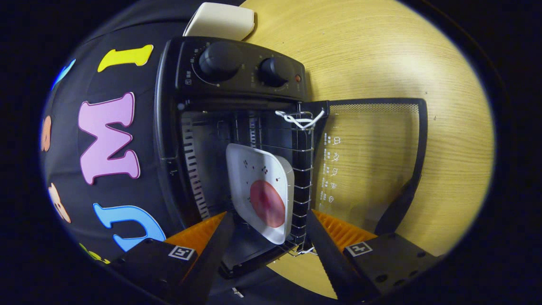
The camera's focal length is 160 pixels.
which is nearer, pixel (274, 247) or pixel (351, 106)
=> Pixel (351, 106), by the look of it.
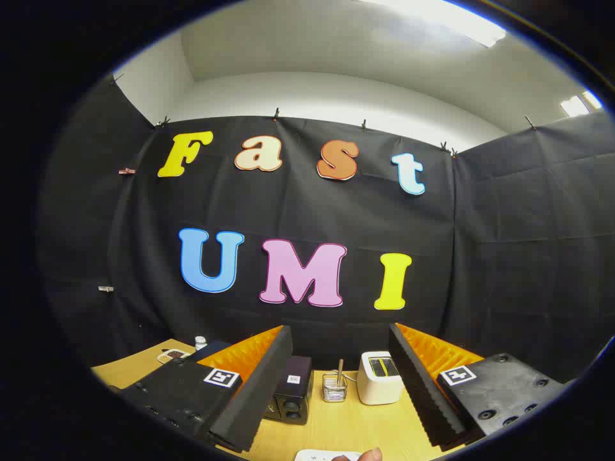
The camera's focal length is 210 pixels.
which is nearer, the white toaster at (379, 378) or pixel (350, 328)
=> The white toaster at (379, 378), by the look of it.
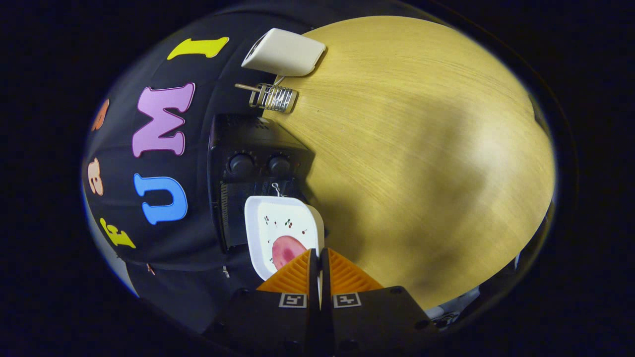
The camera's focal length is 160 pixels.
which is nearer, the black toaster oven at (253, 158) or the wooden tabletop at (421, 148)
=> The wooden tabletop, by the look of it.
